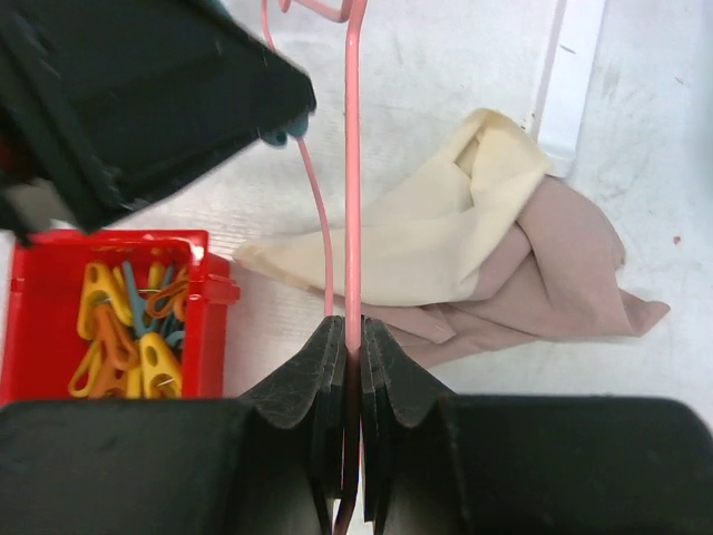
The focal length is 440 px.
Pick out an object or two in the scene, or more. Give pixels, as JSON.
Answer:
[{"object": "pink hanger", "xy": [353, 167]}]

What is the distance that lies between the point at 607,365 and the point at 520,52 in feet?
0.816

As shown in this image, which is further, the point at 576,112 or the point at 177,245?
the point at 576,112

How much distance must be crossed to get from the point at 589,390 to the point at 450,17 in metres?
0.308

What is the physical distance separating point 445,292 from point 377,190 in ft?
0.338

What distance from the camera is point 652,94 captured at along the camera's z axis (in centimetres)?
33.7

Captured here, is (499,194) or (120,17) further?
(499,194)

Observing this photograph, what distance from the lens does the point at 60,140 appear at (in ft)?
0.277

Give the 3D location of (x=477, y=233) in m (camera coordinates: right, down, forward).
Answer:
(0.079, -0.021, 0.280)

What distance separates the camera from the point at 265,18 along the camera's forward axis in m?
0.354

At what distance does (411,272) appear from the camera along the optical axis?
1.019ft

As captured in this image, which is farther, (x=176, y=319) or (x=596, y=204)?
(x=596, y=204)

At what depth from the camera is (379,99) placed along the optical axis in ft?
1.134

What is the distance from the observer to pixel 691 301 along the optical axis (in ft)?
1.048

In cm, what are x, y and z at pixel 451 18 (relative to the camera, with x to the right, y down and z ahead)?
(7.9, -20.0, 35.1)

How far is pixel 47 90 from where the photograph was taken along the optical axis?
0.082m

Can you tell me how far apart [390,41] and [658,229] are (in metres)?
0.252

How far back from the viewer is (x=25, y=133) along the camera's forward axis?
0.264 feet
